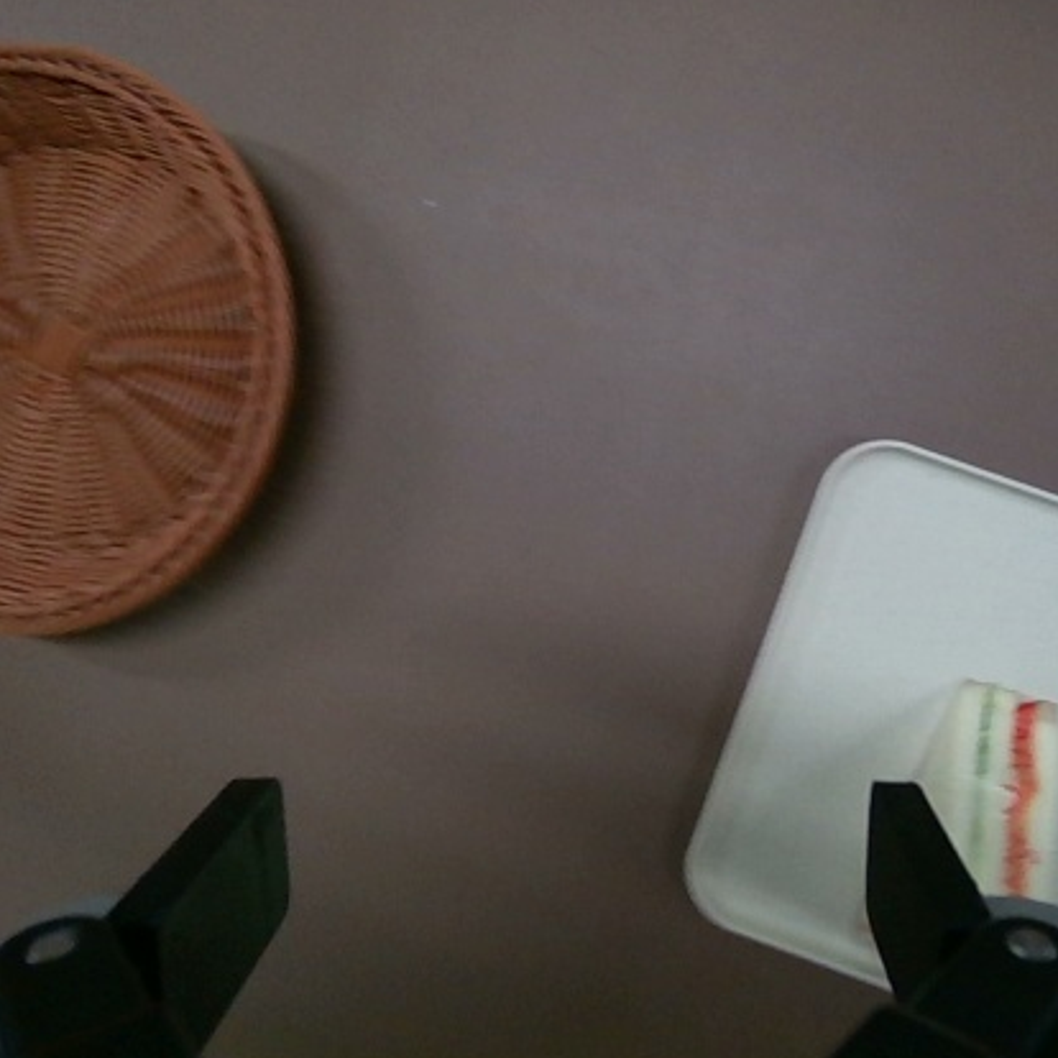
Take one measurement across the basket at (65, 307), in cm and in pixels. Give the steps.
True span ~ 28.6 cm
Edges: (63, 49), (63, 632)
Span in pixels = 632 - 49 = 583 px
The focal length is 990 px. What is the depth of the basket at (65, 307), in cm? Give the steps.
Distance = focal length * true span / span in pixels = 990 * 28.6 / 583 = 48.6 cm
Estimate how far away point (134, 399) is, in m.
0.525
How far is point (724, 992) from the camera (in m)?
0.516
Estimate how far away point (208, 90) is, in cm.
53.0
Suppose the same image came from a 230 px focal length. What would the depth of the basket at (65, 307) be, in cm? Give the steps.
Distance = focal length * true span / span in pixels = 230 * 28.6 / 583 = 11.3 cm
